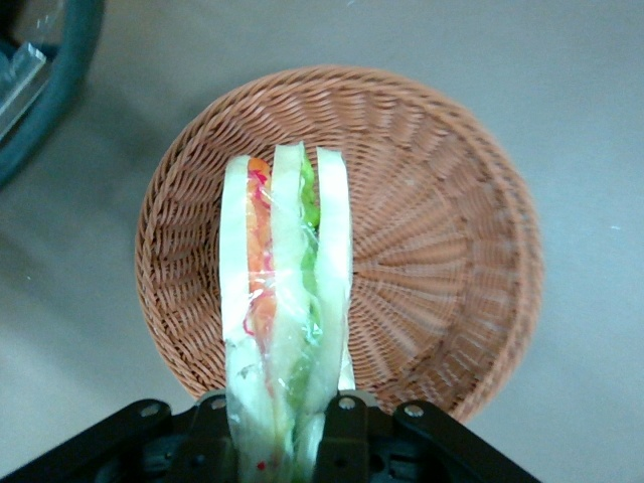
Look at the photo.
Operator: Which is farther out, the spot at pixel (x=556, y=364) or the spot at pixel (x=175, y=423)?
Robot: The spot at pixel (x=556, y=364) lies farther out.
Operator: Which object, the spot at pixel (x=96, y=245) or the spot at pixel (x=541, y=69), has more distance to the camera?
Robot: It would be the spot at pixel (x=96, y=245).
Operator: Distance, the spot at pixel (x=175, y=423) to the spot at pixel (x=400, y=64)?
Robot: Close to 28.6 centimeters.
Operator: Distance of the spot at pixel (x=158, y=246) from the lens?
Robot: 29.8 centimeters or so.
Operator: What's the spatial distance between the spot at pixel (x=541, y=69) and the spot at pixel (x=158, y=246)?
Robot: It comes to 31.8 centimeters.
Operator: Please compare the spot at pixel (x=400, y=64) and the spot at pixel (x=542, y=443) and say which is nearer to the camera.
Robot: the spot at pixel (x=400, y=64)
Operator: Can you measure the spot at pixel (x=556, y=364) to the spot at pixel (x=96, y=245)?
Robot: Straight line: 42.3 centimeters.
